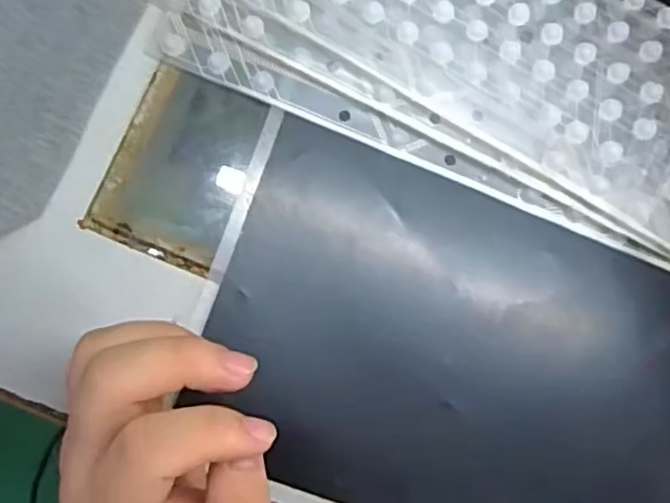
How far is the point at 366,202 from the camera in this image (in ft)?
1.039

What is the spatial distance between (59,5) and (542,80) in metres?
0.237

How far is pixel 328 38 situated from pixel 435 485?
21.5cm

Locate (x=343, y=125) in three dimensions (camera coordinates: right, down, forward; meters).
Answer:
(0.004, -0.061, 0.319)

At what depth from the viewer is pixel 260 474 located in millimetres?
227

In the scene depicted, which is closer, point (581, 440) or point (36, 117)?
point (36, 117)

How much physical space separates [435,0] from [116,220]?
0.189 m

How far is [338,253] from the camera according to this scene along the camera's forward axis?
1.027 feet

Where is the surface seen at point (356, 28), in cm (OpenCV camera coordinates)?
(1.0, -10.9, 31.8)

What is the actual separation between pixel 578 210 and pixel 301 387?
0.519 feet

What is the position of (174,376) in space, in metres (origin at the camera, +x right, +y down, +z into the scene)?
(-0.050, 0.039, 0.203)

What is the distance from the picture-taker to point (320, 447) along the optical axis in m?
0.303

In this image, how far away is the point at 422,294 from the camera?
317 millimetres

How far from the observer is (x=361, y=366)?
1.020 feet

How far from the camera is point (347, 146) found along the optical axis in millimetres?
318

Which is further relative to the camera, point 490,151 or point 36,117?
point 490,151

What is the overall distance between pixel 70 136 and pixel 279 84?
10.3cm

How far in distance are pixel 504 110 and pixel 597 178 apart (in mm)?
56

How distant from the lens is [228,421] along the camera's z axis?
0.204m

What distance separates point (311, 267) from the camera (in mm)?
310
